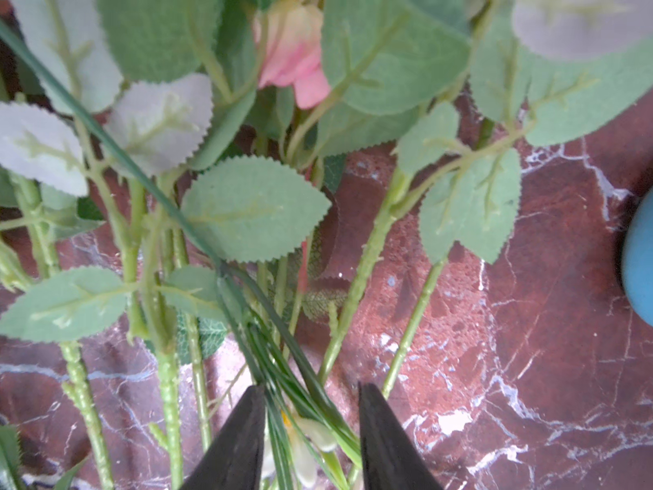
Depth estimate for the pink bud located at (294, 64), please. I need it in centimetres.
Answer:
The depth is 7.0cm.
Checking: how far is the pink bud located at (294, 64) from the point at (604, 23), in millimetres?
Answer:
Around 70mm.
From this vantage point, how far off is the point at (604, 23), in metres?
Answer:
Close to 0.064m.
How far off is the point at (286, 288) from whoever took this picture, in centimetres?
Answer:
The point at (286, 288) sits about 11.1cm away.
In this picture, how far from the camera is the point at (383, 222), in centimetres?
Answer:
About 9.9cm from the camera.
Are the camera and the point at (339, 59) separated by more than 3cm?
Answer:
Yes.
